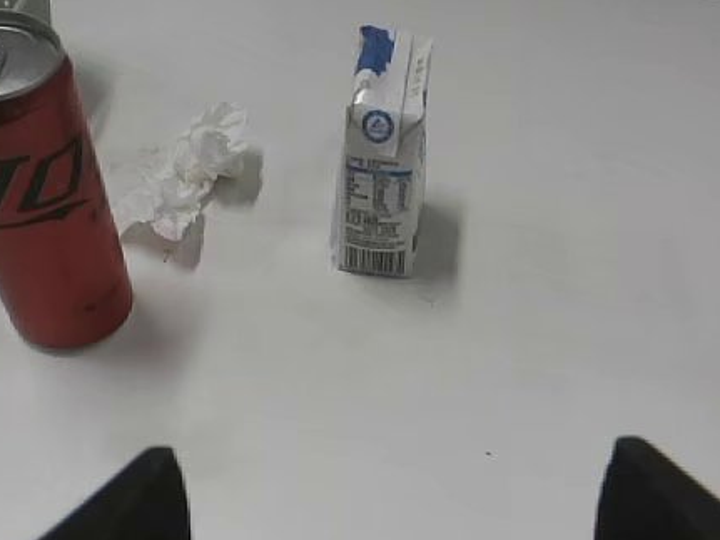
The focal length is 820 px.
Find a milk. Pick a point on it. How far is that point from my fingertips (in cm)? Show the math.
Where the fingertips would meet: pixel (399, 511), depth ~ 12.1 cm
Milk: pixel (385, 154), depth ~ 35.9 cm
Forward = object depth - fingertip depth = 35.9 - 12.1 = 23.8 cm
Right of the fingertips ~ -0.9 cm
Down from the fingertips ~ -10.6 cm
Straight-line distance = sqrt(forward**2 + right**2 + down**2) = sqrt(23.8**2 + (-0.9)**2 + (-10.6)**2) = 26.1 cm
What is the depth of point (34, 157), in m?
0.292
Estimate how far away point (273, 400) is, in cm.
37.0
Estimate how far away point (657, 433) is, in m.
0.377
